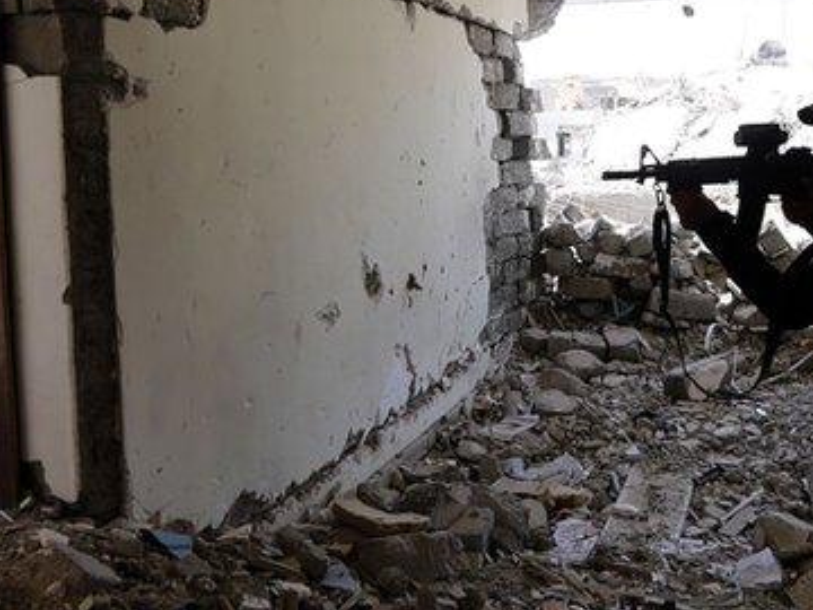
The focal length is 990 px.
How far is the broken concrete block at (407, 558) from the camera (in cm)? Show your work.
Endpoints: (354, 565), (462, 553)
True span ≈ 37.1 cm
Span in the image = √((462 − 354)² + (565 − 553)²) = 109 px
Distance = focal length × true span ÷ span in the image = 990 × 37.1 ÷ 109 = 337.0 cm
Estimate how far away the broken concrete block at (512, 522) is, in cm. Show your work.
Endpoints: (472, 505), (549, 521)
True span ≈ 30.7 cm
Span in the image = √((549 − 472)² + (521 − 505)²) = 79 px
Distance = focal length × true span ÷ span in the image = 990 × 30.7 ÷ 79 = 384.7 cm
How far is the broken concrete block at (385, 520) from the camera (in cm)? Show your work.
Endpoints: (332, 500), (428, 528)
True span ≈ 36.8 cm
Span in the image = √((428 − 332)² + (528 − 500)²) = 100 px
Distance = focal length × true span ÷ span in the image = 990 × 36.8 ÷ 100 = 364.3 cm
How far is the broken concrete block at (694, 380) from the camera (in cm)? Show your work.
Endpoints: (663, 389), (733, 370)
True span ≈ 41.2 cm
Span in the image = √((733 − 663)² + (389 − 370)²) = 73 px
Distance = focal length × true span ÷ span in the image = 990 × 41.2 ÷ 73 = 558.7 cm
